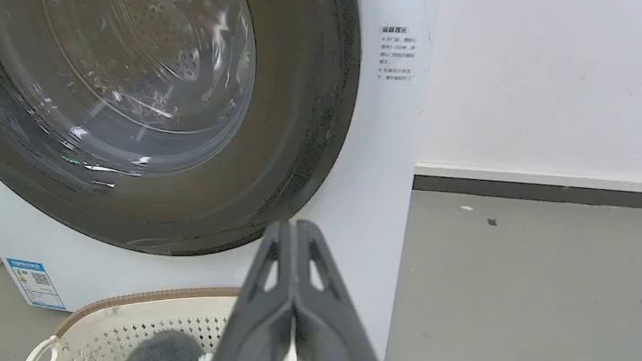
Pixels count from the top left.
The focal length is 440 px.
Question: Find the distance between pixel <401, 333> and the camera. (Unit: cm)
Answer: 70.0 centimeters

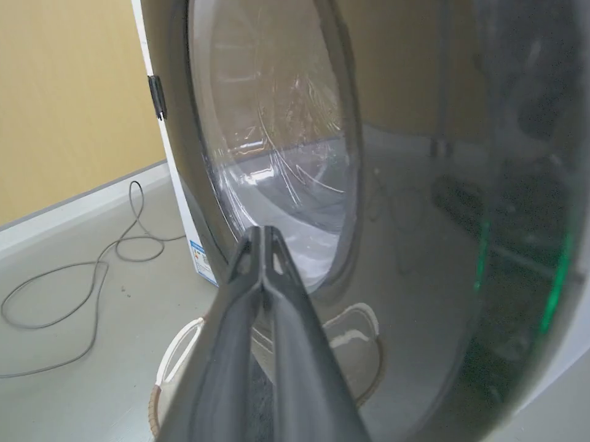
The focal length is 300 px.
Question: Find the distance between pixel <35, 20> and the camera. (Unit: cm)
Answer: 65.9 centimeters

